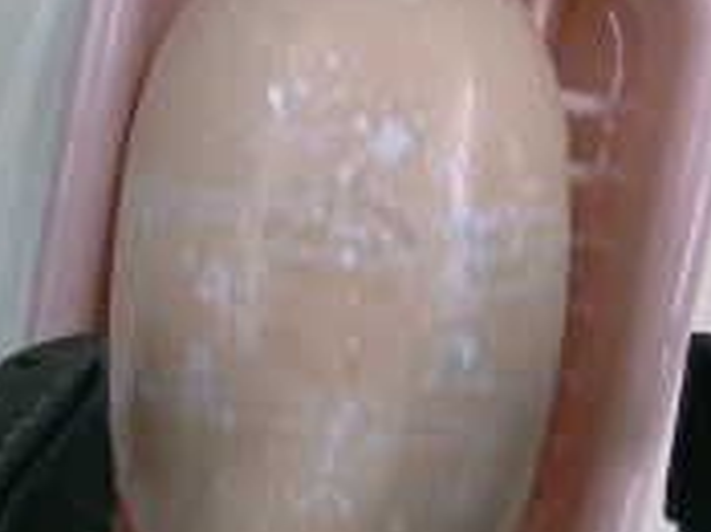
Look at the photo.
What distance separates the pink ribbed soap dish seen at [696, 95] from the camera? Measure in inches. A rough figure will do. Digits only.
5
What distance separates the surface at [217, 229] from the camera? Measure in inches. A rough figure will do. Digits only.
4
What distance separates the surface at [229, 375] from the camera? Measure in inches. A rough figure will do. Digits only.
4
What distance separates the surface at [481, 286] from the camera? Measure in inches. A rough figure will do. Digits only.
4
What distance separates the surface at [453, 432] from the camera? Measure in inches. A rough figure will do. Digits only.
4
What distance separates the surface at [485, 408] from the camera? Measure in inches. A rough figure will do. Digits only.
4
